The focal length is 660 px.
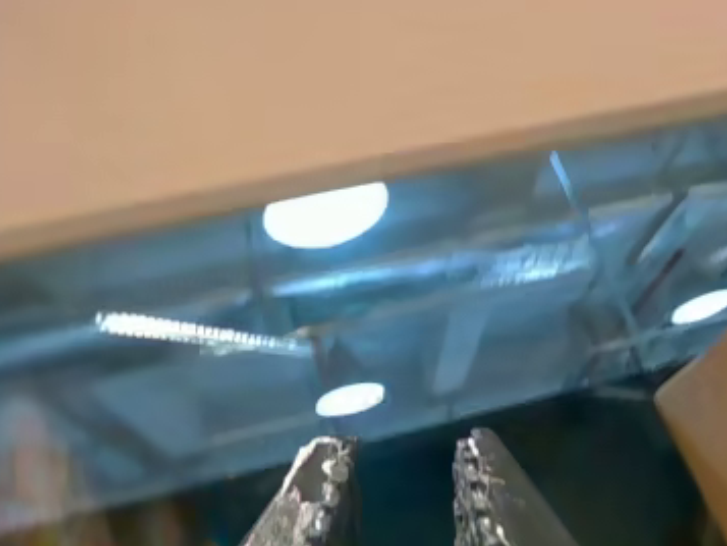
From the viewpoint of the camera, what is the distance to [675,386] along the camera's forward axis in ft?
3.240

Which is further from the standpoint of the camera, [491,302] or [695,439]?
[491,302]

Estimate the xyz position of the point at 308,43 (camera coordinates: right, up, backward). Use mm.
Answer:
(-104, 441, -1257)

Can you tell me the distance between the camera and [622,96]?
1300mm

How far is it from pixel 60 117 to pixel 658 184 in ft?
6.773

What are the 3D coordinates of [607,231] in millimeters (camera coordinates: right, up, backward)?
(1032, 177, -2738)

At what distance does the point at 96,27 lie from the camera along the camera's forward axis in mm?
1240

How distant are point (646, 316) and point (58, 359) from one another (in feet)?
8.298

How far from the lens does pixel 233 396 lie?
111.74 inches

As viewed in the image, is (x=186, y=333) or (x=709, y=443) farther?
(x=186, y=333)

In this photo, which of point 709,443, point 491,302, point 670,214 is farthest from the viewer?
point 491,302

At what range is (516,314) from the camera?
286.1 cm

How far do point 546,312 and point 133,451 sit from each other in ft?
6.056

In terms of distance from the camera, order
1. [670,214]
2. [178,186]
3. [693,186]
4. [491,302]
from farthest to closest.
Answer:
[491,302], [670,214], [693,186], [178,186]

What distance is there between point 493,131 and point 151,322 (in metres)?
1.923

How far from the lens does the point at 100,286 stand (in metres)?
2.665

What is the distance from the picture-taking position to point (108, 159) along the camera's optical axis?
1.230 meters

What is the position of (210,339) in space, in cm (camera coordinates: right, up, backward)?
(-63.0, -27.2, -278.7)

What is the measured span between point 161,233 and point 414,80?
574 mm

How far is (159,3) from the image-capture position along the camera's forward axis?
4.096ft

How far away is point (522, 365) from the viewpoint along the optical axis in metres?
2.877

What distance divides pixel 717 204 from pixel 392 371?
1469mm

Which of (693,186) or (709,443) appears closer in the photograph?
(709,443)
